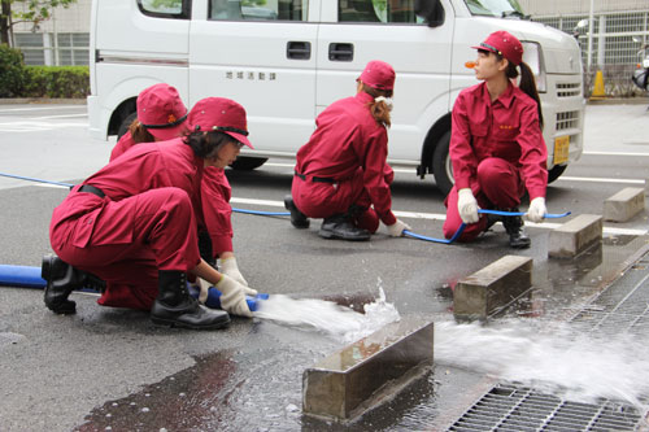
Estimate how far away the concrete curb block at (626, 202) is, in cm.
656.2
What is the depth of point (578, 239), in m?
5.398
